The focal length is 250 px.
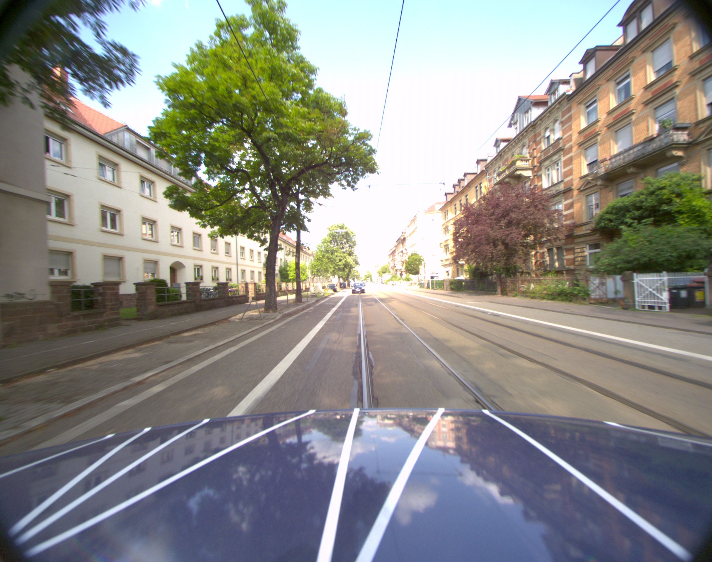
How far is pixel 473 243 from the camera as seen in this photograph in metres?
20.0

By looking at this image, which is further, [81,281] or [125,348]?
[81,281]

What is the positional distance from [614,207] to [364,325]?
55.0 ft

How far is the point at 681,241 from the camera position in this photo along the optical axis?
11202 mm

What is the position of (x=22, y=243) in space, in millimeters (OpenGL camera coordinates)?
(-8951, 1083, -6686)

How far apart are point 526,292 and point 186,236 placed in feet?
89.1

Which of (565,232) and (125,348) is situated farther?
(565,232)

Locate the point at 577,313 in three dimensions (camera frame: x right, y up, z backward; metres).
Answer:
(9.33, -1.25, -10.59)

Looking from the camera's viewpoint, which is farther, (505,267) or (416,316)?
(505,267)

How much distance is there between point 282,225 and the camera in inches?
581

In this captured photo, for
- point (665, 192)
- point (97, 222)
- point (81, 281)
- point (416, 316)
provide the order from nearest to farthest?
point (416, 316) < point (665, 192) < point (81, 281) < point (97, 222)

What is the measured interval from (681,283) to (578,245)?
10.4 m

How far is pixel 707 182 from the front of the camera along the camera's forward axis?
1221 cm

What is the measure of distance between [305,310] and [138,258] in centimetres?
1194

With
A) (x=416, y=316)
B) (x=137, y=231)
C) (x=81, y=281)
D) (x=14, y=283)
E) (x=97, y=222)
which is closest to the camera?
(x=14, y=283)

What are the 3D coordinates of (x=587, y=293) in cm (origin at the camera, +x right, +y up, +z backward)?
(1112, -45, -1205)

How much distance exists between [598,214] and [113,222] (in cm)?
3179

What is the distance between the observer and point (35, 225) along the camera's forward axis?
6.96 meters

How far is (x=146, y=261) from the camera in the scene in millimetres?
17613

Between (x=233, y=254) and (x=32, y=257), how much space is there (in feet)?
77.8

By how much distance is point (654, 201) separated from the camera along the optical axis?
41.5 ft

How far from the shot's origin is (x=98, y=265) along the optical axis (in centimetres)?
1436

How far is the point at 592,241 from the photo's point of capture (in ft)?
59.7
